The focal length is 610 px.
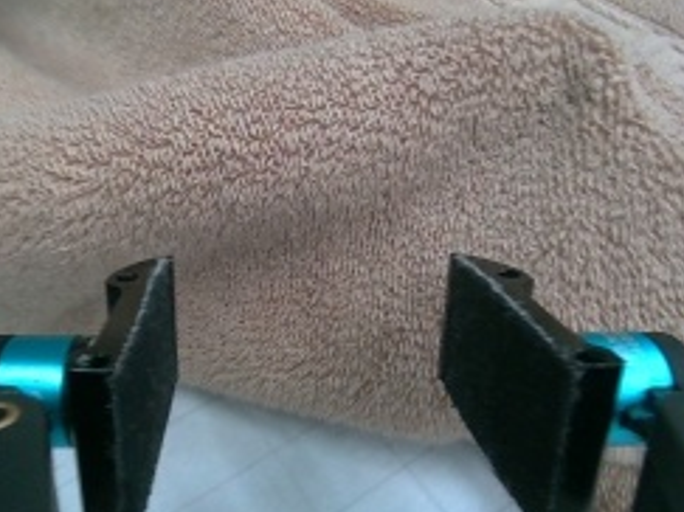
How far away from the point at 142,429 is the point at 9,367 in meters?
0.02

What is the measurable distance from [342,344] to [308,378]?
2.0 cm

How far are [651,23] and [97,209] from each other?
0.25 metres

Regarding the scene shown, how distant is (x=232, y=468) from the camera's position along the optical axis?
5.34 inches

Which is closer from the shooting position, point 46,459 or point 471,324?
point 46,459

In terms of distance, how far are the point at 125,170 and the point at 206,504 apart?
0.244ft

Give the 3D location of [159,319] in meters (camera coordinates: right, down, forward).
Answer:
(-0.027, 0.009, 0.086)

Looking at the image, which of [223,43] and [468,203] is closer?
[468,203]

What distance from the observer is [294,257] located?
13.2cm

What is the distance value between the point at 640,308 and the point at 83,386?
0.355 feet

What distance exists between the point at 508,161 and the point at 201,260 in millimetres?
67

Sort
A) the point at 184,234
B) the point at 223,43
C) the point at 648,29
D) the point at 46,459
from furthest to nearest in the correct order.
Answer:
the point at 648,29 → the point at 223,43 → the point at 184,234 → the point at 46,459

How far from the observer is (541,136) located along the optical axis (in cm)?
13.3

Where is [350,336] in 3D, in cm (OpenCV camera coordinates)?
(0.1, 1.7, 12.7)

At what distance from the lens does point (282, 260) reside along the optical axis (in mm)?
131

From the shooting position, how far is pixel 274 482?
0.443 feet

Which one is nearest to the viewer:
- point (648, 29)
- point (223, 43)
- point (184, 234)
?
point (184, 234)

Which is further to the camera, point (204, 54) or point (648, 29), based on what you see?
point (648, 29)

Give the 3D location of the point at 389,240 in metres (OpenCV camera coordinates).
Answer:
(0.009, -0.003, 0.132)

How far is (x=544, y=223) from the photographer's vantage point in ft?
0.44

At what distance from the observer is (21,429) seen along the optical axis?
59 mm

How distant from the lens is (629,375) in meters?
0.08

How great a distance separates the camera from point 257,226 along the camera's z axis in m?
0.13
